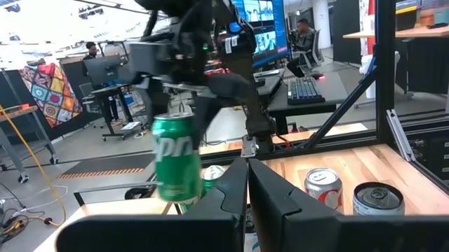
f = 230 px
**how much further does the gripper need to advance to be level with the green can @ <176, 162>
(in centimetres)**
17.4

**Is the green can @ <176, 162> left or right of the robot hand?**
left

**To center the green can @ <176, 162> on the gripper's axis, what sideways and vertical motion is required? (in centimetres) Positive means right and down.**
[-7.8, 9.3]

